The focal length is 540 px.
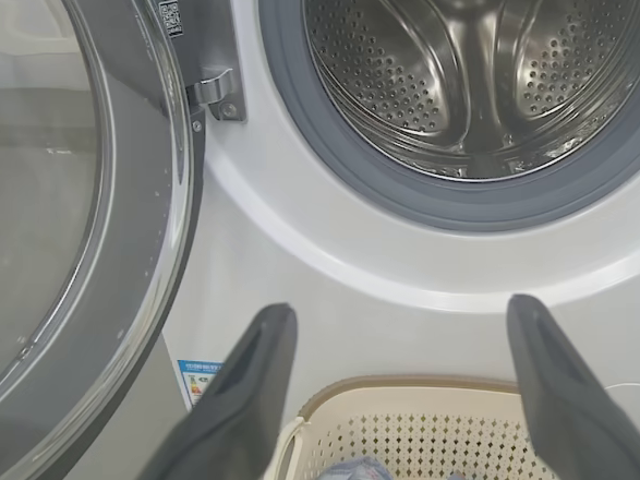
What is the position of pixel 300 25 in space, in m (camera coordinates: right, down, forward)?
(-0.013, -0.148, 0.377)

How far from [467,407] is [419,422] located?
0.052 meters

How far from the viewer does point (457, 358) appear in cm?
52.4

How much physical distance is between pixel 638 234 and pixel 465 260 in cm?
15.0

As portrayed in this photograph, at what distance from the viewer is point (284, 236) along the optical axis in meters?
0.473

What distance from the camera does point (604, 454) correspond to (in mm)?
72

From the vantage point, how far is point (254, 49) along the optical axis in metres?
0.389

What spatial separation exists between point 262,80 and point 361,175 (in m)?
0.104

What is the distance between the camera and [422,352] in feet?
1.724

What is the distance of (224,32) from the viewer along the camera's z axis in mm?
377

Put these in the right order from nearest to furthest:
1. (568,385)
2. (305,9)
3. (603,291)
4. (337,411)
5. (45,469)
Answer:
(568,385)
(45,469)
(305,9)
(603,291)
(337,411)

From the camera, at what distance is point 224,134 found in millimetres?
432

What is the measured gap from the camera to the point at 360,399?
1.789ft

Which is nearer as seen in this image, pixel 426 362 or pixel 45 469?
pixel 45 469

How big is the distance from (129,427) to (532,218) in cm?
51.9

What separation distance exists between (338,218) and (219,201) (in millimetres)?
96

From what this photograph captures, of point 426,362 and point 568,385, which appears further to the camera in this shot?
point 426,362

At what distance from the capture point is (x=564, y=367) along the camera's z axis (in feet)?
0.282

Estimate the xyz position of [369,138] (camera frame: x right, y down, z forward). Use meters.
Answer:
(0.041, -0.085, 0.456)

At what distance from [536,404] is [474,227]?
1.237 feet

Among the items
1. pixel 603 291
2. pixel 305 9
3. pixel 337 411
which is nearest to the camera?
pixel 305 9

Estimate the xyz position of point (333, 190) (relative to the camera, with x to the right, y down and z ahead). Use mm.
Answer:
(11, -40, 449)
